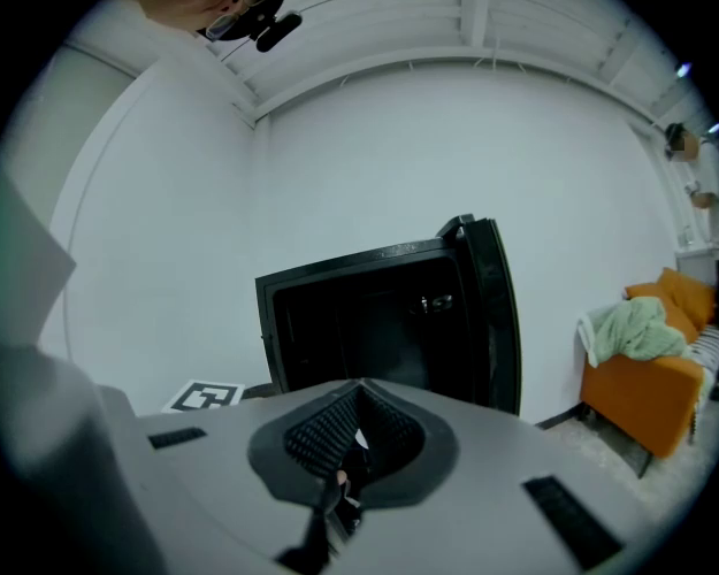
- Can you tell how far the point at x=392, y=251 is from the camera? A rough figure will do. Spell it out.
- Twenty-six centimetres
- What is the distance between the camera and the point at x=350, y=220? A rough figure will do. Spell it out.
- Eighty-five centimetres
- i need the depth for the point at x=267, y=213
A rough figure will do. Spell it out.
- Ninety-eight centimetres
